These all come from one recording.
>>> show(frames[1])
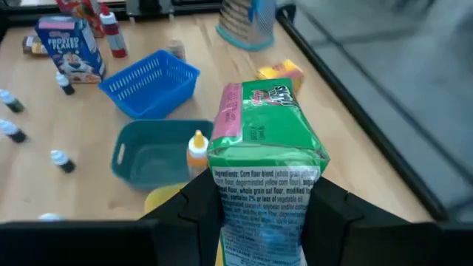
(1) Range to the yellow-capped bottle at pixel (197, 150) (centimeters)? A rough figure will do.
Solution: 31 centimeters.
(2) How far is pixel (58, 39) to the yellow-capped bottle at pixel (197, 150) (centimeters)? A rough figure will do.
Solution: 35 centimeters.
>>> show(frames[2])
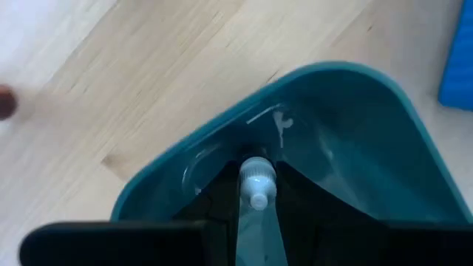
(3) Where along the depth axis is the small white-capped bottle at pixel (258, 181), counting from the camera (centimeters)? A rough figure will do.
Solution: 9 centimeters.
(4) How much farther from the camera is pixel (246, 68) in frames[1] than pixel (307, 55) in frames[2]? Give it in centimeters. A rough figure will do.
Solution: 45 centimeters.
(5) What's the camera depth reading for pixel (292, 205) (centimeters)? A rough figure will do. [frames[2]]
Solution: 8 centimeters.
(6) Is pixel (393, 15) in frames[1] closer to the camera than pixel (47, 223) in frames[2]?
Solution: No.
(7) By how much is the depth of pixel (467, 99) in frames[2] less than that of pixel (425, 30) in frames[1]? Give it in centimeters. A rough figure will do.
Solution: 241 centimeters.
